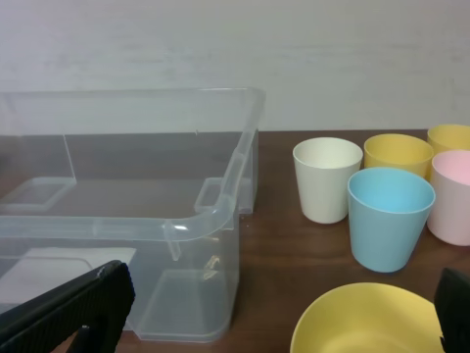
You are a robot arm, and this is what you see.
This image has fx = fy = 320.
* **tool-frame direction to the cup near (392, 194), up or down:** down
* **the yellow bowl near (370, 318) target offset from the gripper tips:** right by 7.1 centimeters / down by 13.4 centimeters / forward by 10.8 centimeters
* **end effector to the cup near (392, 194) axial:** 21.3 centimeters
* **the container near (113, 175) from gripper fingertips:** 44.1 centimeters
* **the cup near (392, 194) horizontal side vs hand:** right
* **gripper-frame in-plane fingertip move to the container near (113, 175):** left by 24.5 centimeters / down by 12.0 centimeters
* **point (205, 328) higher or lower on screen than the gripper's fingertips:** lower
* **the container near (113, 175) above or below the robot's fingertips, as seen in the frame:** above
